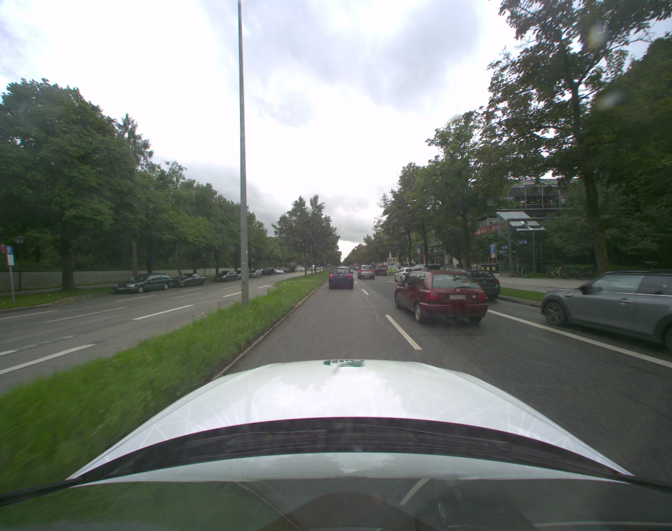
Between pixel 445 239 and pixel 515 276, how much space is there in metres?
29.8

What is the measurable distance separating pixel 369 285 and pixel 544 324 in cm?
1401

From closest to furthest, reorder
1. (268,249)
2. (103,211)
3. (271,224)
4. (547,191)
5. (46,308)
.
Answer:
1. (547,191)
2. (46,308)
3. (103,211)
4. (271,224)
5. (268,249)

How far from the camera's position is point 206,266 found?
5877 centimetres

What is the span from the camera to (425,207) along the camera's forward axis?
1749 centimetres

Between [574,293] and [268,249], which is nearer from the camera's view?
[574,293]

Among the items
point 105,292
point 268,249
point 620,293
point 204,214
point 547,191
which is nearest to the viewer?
point 620,293

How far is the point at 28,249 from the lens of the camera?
160 feet

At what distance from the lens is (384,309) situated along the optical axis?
886 centimetres

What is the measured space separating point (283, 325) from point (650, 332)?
7.32m

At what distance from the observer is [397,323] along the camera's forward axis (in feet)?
21.4

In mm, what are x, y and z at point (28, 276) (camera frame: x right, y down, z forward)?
(-30334, 1228, 24438)

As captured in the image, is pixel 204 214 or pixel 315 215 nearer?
pixel 315 215

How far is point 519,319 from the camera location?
276 inches

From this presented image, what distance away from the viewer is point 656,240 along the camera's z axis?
17105mm

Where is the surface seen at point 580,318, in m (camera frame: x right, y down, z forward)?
(5.42, 1.21, 5.68)

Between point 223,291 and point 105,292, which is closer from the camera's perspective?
point 223,291

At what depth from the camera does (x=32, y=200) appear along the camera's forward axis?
1472 centimetres

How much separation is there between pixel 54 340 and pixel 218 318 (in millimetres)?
3641

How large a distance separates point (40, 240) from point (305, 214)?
42137 millimetres

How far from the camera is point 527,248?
25.9 meters

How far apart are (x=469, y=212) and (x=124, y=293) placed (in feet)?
87.5

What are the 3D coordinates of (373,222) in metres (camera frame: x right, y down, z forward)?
(4.36, -5.49, 33.77)
